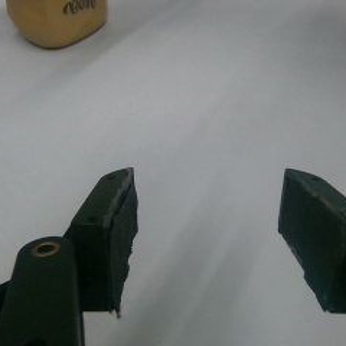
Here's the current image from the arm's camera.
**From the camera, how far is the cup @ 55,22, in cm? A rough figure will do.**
25cm

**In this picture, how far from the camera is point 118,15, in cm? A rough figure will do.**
31cm

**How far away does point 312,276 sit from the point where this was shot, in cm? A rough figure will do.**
8cm

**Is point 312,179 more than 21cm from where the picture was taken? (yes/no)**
no

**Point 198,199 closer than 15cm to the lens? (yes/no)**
no

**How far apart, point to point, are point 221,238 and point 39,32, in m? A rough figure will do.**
0.22m

